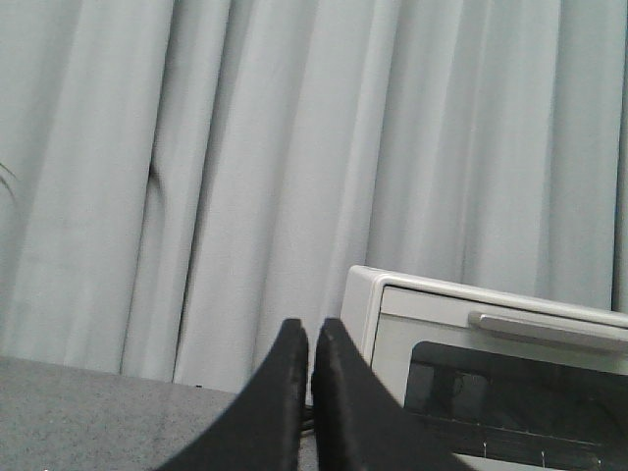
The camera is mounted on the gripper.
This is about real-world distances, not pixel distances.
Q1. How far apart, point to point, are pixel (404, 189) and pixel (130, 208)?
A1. 0.399 m

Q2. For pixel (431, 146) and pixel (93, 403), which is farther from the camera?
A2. pixel (431, 146)

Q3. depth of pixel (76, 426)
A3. 0.485 m

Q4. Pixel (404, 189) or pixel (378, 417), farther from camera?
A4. pixel (404, 189)

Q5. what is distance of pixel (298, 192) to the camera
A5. 0.714 m

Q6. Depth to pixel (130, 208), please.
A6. 0.679 m

